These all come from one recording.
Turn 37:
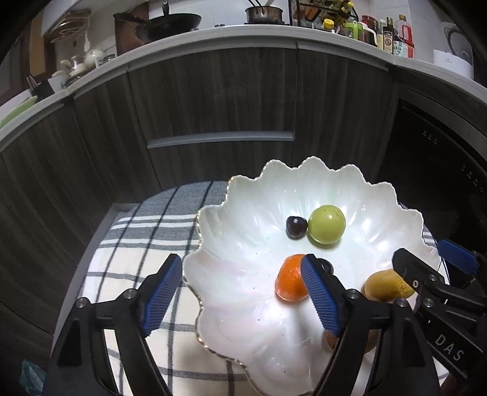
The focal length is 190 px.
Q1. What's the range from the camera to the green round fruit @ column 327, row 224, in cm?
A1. ~20.0 cm.

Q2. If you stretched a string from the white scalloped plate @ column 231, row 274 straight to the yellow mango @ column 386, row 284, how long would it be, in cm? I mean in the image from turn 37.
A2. ~16.4 cm.

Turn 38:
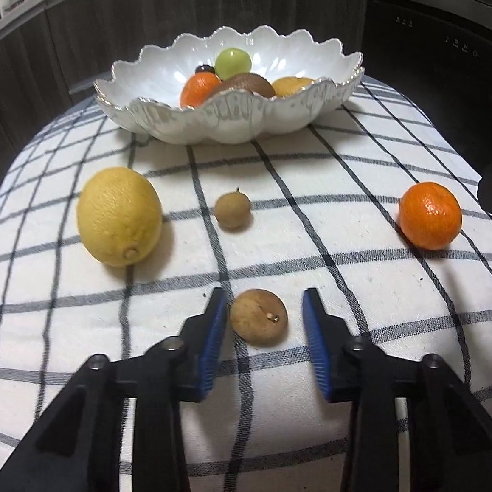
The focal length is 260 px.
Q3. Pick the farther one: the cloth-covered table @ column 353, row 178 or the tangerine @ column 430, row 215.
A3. The cloth-covered table.

